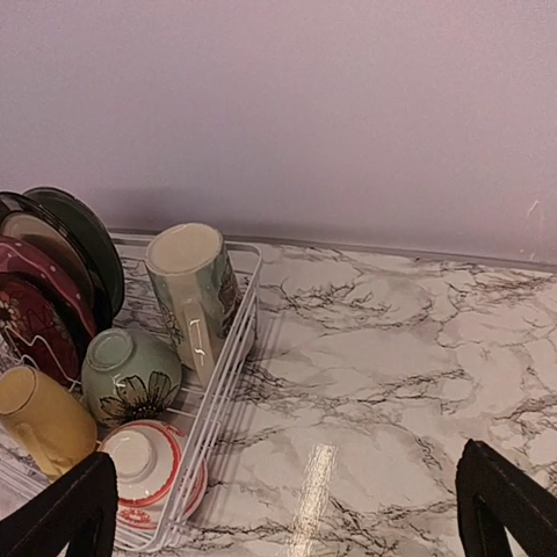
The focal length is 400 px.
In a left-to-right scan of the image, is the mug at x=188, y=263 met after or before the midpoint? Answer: before
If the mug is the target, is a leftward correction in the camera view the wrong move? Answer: no
